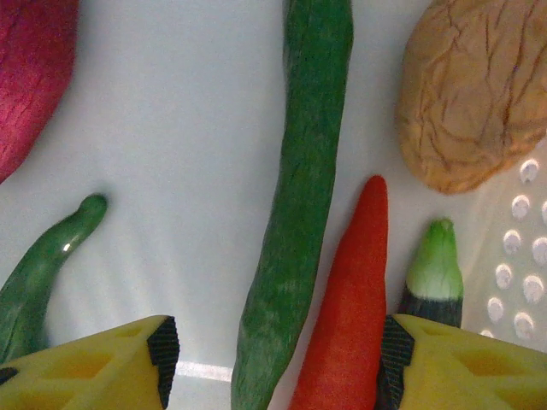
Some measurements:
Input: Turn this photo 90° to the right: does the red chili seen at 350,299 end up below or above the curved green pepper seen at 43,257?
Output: below
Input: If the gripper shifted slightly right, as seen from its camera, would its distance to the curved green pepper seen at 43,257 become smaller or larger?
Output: larger
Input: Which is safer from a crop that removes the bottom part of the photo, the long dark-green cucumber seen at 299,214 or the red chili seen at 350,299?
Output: the long dark-green cucumber
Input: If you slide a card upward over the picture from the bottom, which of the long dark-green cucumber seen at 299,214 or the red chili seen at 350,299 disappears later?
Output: the long dark-green cucumber
